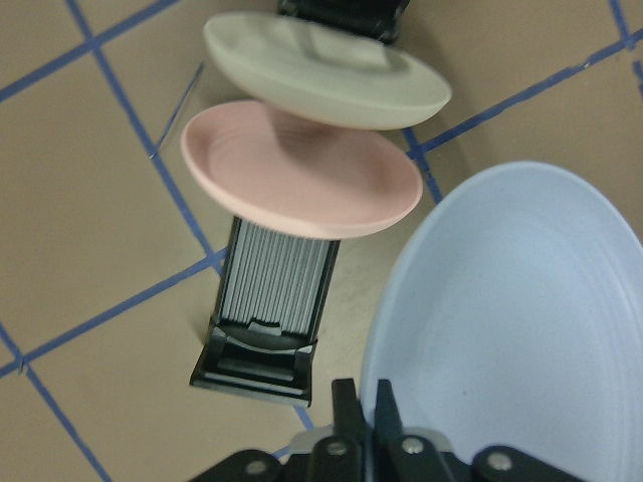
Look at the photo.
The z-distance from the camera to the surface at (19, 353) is 49.1 centimetres.
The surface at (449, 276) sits 18.9 centimetres from the camera.
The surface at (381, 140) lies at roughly 41.9 centimetres from the camera.
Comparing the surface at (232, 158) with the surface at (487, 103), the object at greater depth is the surface at (487, 103).
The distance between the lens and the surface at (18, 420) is 51.0 centimetres.
